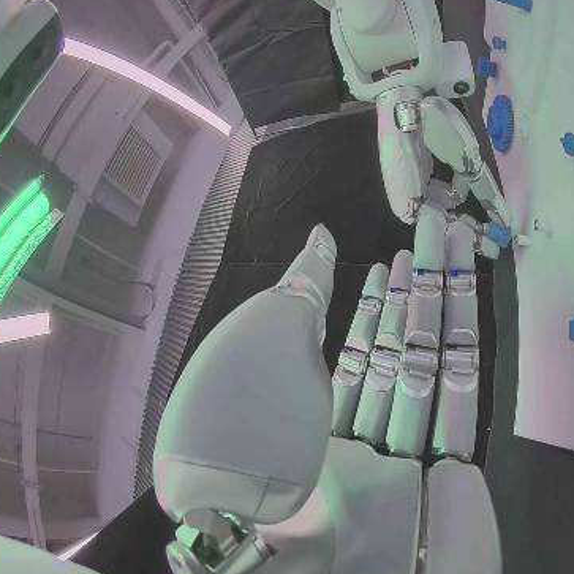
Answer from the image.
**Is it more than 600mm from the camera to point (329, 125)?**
yes

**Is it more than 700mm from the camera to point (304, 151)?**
yes

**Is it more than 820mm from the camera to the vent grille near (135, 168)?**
yes

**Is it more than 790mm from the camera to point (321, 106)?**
yes

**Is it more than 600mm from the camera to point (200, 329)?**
yes

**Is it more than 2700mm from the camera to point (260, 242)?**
no

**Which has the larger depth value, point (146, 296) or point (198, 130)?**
point (198, 130)

